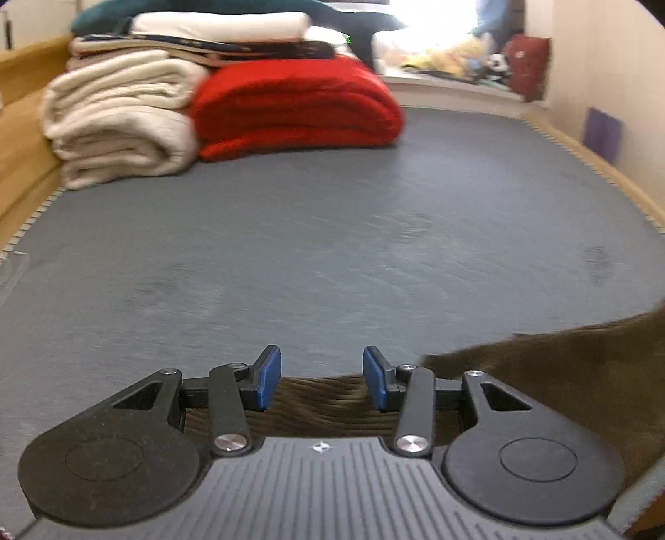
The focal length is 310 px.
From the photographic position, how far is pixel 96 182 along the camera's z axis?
85.8 centimetres

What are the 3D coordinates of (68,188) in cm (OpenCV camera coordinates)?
(-98.7, -37.0, 85.2)

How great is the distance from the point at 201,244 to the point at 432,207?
1.524 feet

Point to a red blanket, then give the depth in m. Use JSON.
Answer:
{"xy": [291, 108], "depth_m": 0.745}

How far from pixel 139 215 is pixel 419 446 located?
32.56 inches

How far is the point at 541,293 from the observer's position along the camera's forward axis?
40.5cm

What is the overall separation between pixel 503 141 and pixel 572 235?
0.600 meters

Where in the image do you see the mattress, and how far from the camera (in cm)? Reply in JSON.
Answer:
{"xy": [333, 233], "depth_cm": 54.9}

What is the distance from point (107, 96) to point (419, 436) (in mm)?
1131

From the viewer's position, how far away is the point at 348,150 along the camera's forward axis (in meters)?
0.846

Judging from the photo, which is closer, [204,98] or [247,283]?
[247,283]

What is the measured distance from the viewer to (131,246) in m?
0.586

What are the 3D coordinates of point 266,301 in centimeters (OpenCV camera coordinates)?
(-8.1, 2.5, 44.0)

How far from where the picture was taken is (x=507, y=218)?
559 millimetres

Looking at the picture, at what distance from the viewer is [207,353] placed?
1.245ft

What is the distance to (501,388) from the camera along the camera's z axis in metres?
0.083

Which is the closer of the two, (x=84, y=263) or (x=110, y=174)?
(x=84, y=263)

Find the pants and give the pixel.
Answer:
(320, 399)

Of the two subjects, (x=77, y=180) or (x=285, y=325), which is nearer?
(x=285, y=325)

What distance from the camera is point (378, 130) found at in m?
0.784
